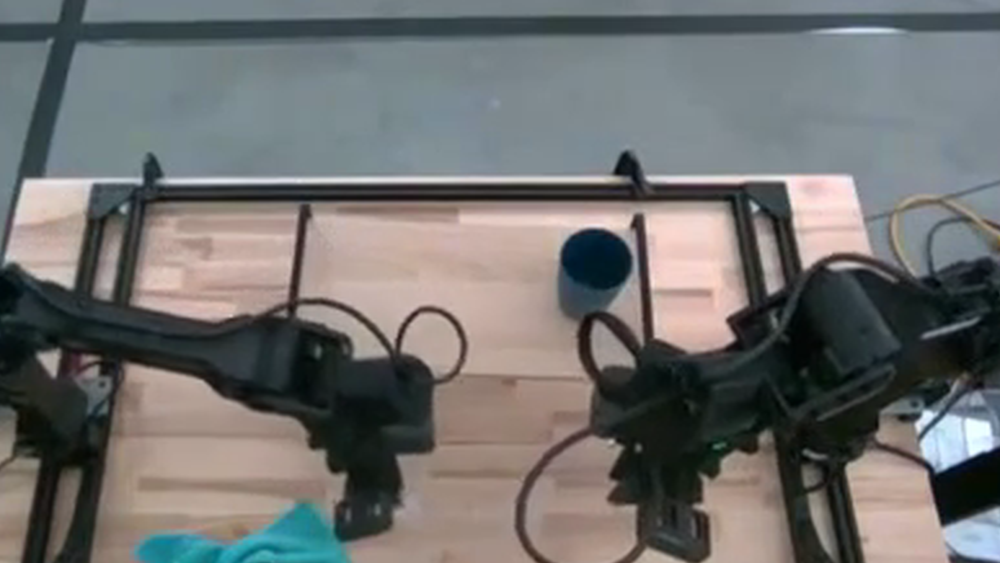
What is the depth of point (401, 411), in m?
0.69
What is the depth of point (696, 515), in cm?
58.8
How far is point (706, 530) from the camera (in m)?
0.58
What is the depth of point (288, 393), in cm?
66.6
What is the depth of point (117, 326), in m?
0.65
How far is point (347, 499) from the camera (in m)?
0.76
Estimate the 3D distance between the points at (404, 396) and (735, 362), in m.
0.28
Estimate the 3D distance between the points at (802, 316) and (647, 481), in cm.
18.3
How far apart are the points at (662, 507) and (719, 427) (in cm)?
10.2
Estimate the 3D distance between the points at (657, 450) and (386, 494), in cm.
26.4
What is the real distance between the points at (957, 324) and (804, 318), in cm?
12.4
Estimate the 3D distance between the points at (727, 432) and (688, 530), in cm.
9.9
